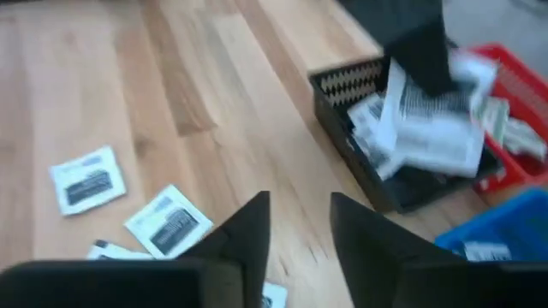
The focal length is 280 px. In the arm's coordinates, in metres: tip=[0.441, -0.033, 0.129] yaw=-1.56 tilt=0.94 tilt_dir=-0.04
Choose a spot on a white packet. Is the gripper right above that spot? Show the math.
White packet: at (168, 226)
Going straight down, the gripper lands at: (276, 271)
Offset right in the image ≈ -0.093 m
Offset up in the image ≈ 0.033 m
Image right, in the arm's axes = (cos(yaw), sin(yaw)) = (cos(-1.56), sin(-1.56)) = (0.011, -1.000)
Image up, in the arm's axes = (-sin(yaw), cos(yaw)) = (1.000, 0.011)
Move = offset right × image right + offset up × image up = -0.093 × (0.011, -1.000) + 0.033 × (1.000, 0.011) = (0.032, 0.093) m
New position = tip + move = (0.441, -0.033) + (0.032, 0.093) = (0.473, 0.060) m
Distance to move = √(0.032² + 0.093²) = 0.098 m
Lined up (within 0.02 m)? 0.098 ≥ 0.02, so no
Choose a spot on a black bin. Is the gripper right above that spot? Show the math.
Black bin: at (345, 84)
Going straight down, the gripper lands at: (276, 271)
Offset right in the image ≈ 0.070 m
Offset up in the image ≈ 0.180 m
Image right, in the arm's axes = (cos(yaw), sin(yaw)) = (cos(-1.56), sin(-1.56)) = (0.011, -1.000)
Image up, in the arm's axes = (-sin(yaw), cos(yaw)) = (1.000, 0.011)
Move = offset right × image right + offset up × image up = 0.070 × (0.011, -1.000) + 0.180 × (1.000, 0.011) = (0.181, -0.068) m
New position = tip + move = (0.441, -0.033) + (0.181, -0.068) = (0.622, -0.101) m
Distance to move = √(0.181² + (-0.068)²) = 0.193 m
Lined up (within 0.02 m)? 0.193 ≥ 0.02, so no
